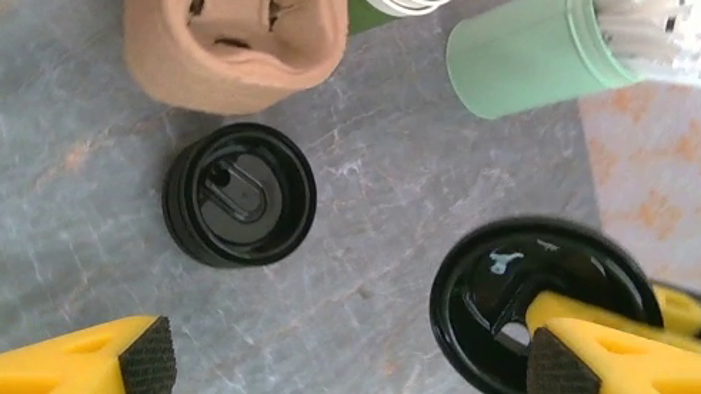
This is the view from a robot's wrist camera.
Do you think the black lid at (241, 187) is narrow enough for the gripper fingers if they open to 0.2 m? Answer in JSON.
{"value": true}

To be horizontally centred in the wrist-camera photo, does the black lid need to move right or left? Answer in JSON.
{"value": "right"}

